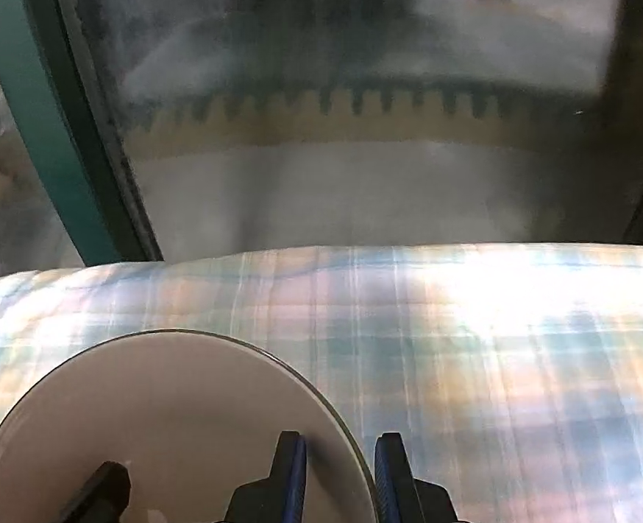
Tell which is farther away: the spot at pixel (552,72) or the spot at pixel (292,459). spot at pixel (552,72)
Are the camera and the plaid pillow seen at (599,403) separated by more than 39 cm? Nope
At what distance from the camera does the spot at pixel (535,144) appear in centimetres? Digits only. 49.8
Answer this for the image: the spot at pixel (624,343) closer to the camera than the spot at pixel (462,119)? Yep
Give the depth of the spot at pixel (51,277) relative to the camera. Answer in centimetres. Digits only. 37.3
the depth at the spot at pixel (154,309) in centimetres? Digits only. 33.8
